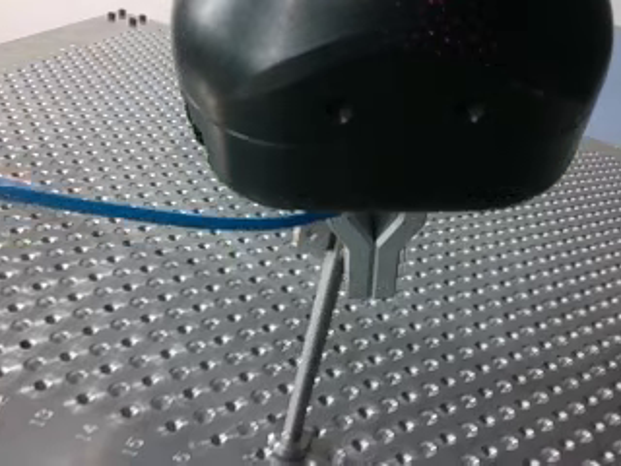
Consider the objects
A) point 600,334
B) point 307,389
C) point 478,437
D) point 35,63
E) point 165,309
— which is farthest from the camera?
point 35,63

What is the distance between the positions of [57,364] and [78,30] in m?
0.574

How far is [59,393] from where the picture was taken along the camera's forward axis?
258 mm

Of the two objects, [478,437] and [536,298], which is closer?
[478,437]

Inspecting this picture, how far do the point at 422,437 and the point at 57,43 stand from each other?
0.599m

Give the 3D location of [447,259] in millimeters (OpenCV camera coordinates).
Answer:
(99, 19, 426)

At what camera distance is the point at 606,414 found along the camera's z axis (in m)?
0.314

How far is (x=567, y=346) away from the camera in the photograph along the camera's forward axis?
1.187 feet

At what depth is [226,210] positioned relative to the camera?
0.424 m

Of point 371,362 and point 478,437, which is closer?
point 478,437

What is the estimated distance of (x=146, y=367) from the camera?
0.280m

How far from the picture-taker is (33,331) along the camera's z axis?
0.287m

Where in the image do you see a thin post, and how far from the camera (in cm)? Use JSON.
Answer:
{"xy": [311, 350], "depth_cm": 22.7}

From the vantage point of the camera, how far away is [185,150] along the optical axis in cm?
49.7

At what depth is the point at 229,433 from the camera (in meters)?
0.256

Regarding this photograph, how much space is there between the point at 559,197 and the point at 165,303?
0.418 m

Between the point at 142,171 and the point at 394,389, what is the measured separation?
0.849 feet

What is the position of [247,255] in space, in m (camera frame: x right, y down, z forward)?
(-0.041, 0.014, 0.380)
